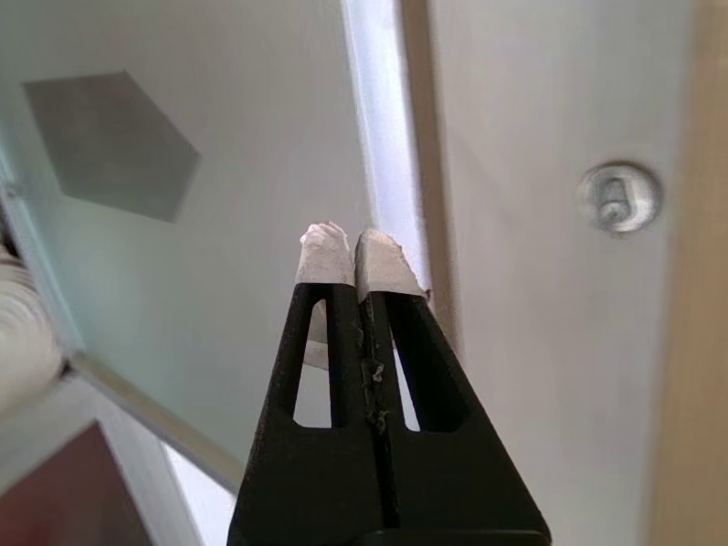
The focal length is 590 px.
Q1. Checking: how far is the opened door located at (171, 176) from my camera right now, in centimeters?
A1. Approximately 44.1 cm.

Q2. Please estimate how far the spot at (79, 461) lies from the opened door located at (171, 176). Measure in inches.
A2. They're about 20.8 in apart.

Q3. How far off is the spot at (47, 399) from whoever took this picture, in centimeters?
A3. 73.0 cm.

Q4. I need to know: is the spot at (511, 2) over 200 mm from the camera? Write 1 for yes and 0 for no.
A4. 1

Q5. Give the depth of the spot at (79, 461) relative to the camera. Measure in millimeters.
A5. It's roughly 773 mm from the lens.

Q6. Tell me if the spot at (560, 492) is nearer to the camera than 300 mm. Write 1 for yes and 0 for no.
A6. 0

